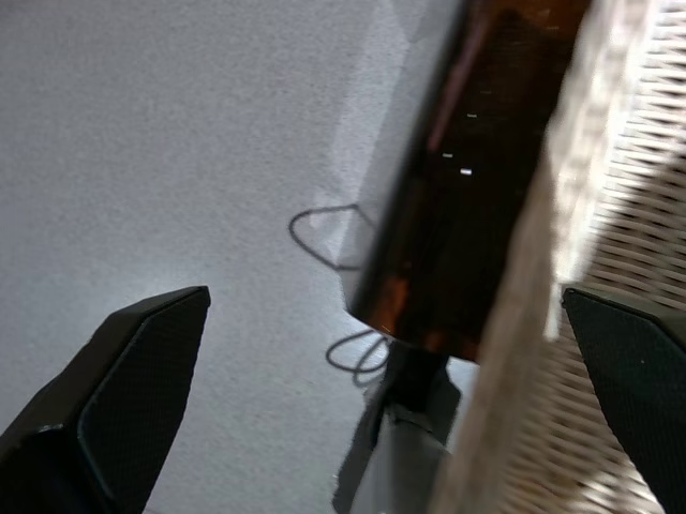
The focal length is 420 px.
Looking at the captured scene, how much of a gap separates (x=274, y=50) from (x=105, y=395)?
488 mm

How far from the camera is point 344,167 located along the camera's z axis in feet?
1.62

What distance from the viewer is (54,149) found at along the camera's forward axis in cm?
53.2

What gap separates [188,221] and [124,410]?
0.47m

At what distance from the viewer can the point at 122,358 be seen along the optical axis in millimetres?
73

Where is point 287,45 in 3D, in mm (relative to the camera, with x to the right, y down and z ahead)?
(-59, -246, 475)

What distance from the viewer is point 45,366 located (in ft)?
1.79

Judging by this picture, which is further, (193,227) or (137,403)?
(193,227)

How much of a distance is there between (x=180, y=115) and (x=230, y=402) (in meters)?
0.36

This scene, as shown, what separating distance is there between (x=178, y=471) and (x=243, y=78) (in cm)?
50.8

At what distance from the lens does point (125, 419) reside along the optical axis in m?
0.07

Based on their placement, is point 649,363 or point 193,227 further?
point 193,227

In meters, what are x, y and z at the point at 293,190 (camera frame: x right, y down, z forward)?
(-0.055, -0.085, 0.502)

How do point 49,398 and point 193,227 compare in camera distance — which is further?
point 193,227

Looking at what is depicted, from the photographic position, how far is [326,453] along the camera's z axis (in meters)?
0.52

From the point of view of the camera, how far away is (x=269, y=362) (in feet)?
1.74

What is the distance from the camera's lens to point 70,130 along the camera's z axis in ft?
1.73

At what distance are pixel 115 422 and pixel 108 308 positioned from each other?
53.3cm

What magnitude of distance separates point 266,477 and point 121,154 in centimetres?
44.6

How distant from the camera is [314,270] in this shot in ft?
1.69

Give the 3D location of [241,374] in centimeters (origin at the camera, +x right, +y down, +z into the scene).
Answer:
(-12.5, 14.5, 53.8)
